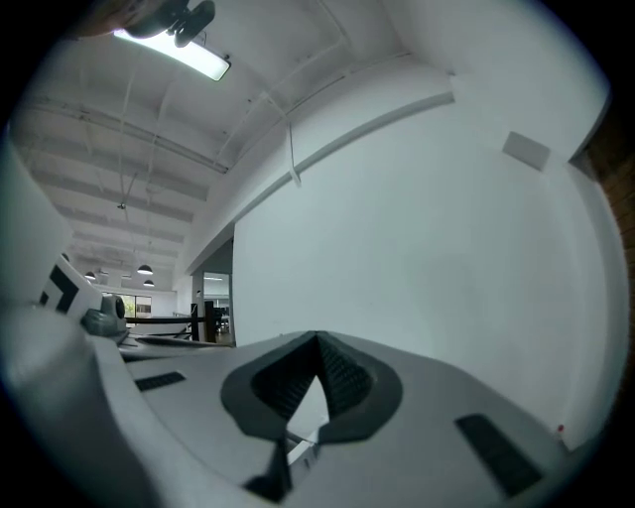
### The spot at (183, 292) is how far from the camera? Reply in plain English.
The z-distance from the camera to the spot at (183, 292) is 368.2 cm.

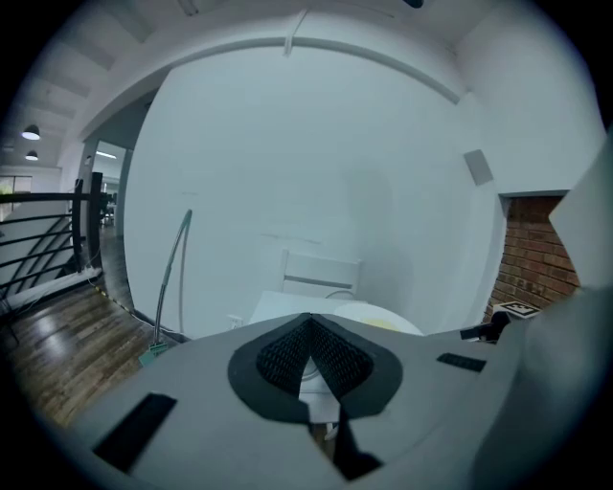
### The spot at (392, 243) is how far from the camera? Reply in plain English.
The z-distance from the camera to the spot at (392, 243) is 63.3 cm.

